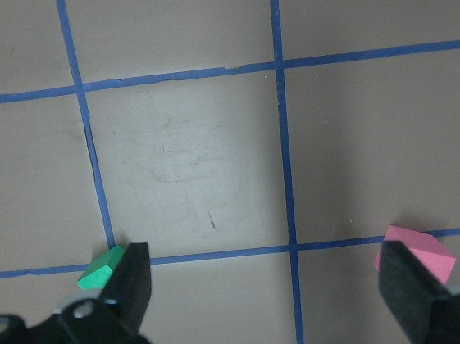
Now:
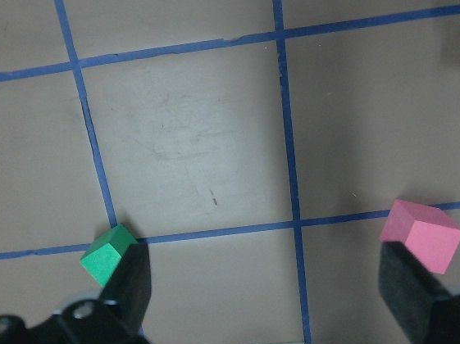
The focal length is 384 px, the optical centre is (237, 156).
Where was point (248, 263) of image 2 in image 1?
[243, 286]
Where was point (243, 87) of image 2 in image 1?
[242, 113]
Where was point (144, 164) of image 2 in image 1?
[144, 186]
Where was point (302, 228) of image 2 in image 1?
[298, 252]
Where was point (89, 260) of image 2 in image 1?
[87, 281]
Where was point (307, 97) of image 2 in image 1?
[305, 125]
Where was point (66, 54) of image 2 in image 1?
[71, 78]
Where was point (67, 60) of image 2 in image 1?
[72, 83]
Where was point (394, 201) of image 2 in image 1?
[388, 228]
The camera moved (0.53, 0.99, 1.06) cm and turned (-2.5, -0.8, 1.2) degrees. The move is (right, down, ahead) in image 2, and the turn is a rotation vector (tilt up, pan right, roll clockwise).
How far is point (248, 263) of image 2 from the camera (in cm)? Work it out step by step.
In image 1: (243, 286)
Lens distortion: small
Corrected for the turn = (243, 286) rotated by (2.5, 0.8, -1.2) degrees = (251, 267)
Shift in y = 267 − 263 = 4 px, too small to triangulate
Depth ≈ 52.1 cm
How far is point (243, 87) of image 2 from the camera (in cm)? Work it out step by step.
In image 1: (242, 113)
Lens distortion: small
Corrected for the turn = (242, 113) rotated by (2.5, 0.8, -1.2) degrees = (246, 96)
Shift in y = 96 − 87 = 9 px, too small to triangulate
Depth ≈ 45.0 cm
